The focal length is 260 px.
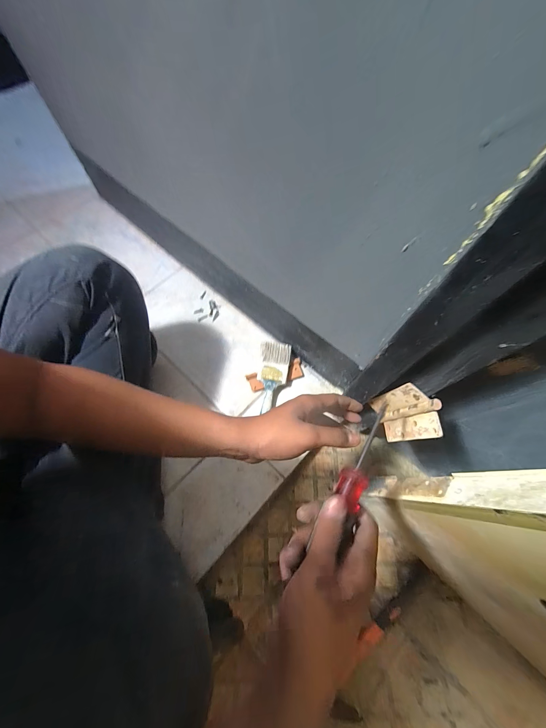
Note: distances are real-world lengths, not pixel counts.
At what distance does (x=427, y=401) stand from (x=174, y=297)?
0.591 metres

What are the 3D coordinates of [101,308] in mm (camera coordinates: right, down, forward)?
(-244, -78, 375)

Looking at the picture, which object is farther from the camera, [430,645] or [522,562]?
[430,645]

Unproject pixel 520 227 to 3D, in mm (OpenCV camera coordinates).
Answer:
(130, -72, 139)

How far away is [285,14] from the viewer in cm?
16.6

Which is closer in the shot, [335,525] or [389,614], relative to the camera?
[335,525]

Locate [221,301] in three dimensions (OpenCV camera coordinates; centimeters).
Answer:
(-12.8, -15.5, 65.2)

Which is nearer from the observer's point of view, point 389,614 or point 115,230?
point 389,614

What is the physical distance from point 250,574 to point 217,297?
578 mm

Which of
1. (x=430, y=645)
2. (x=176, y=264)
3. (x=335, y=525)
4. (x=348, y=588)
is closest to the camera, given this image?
(x=348, y=588)

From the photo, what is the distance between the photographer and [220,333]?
620mm

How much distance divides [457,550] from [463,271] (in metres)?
0.321

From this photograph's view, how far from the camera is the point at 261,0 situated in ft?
0.501

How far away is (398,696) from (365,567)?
0.400m

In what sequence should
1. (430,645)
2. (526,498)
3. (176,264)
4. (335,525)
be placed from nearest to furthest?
(526,498), (335,525), (430,645), (176,264)

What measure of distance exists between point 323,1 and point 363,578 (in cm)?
40.8

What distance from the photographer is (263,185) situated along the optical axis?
438mm

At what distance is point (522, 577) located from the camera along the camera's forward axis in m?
0.242

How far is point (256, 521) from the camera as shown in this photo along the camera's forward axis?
0.495 metres

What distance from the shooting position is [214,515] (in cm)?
46.9

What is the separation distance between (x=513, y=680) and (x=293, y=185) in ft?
2.805

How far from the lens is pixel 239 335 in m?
0.613

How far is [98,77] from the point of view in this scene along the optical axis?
44.5cm
